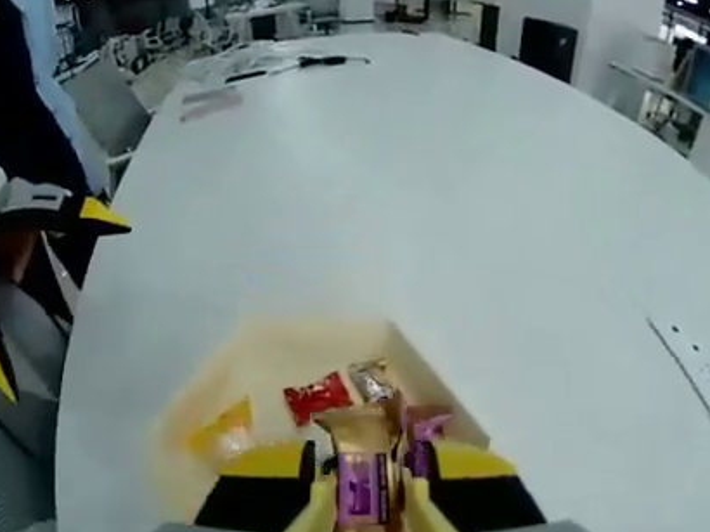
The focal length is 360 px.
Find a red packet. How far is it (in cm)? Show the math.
Location: (312, 399)
Endpoints: (291, 408), (344, 386)
Apparent span = √((344 - 291)² + (408 - 386)²) = 57 px
Actual span ≈ 4.0 cm
Depth = focal length · actual span / apparent span = 360 · 4.0 / 57 = 25.3 cm
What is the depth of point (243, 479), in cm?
7.9
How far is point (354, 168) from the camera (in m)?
0.47
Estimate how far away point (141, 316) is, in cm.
30.4
